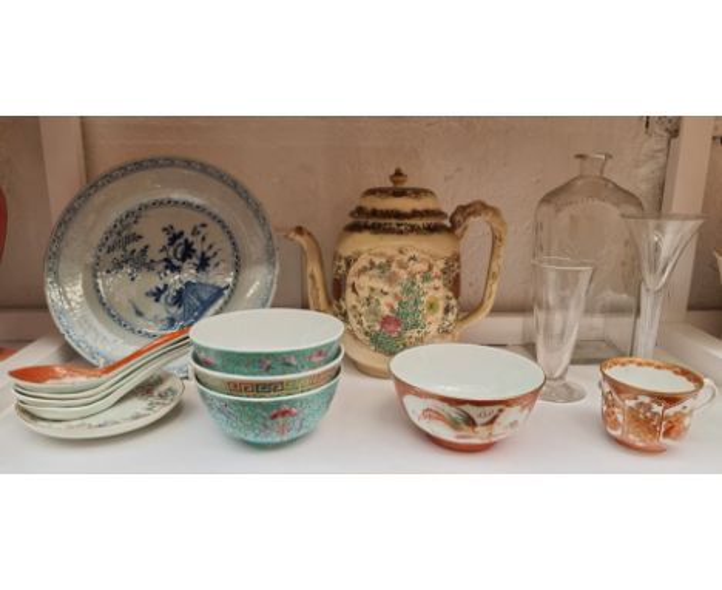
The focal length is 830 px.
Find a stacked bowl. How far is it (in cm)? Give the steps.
Position in the image: (267, 371)
Edges: (195, 377), (340, 363)
Apparent size = sqrt((340 - 195)^2 + (377 - 363)^2) = 146 px
Real size ≈ 10.8 cm
Depth = focal length * real size / apparent size = 830 * 10.8 / 146 = 61.4 cm
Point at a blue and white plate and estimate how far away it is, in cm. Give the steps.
Position in the image: (156, 254)
Edges: (48, 297), (264, 213)
Apparent size = sqrt((264 - 48)^2 + (297 - 213)^2) = 232 px
Real size ≈ 21.3 cm
Depth = focal length * real size / apparent size = 830 * 21.3 / 232 = 76.2 cm
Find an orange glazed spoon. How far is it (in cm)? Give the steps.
Position in the image: (88, 376)
Edges: (17, 385), (187, 337)
Apparent size = sqrt((187 - 17)^2 + (385 - 337)^2) = 177 px
Real size ≈ 14.3 cm
Depth = focal length * real size / apparent size = 830 * 14.3 / 177 = 67.1 cm
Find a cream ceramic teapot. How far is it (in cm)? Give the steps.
Position in the image: (398, 272)
Edges: (343, 320), (482, 201)
Apparent size = sqrt((482 - 343)^2 + (320 - 201)^2) = 183 px
Real size ≈ 15.7 cm
Depth = focal length * real size / apparent size = 830 * 15.7 / 183 = 71.2 cm
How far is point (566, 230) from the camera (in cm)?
80.0
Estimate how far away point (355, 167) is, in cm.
82.9
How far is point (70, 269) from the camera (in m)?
0.749
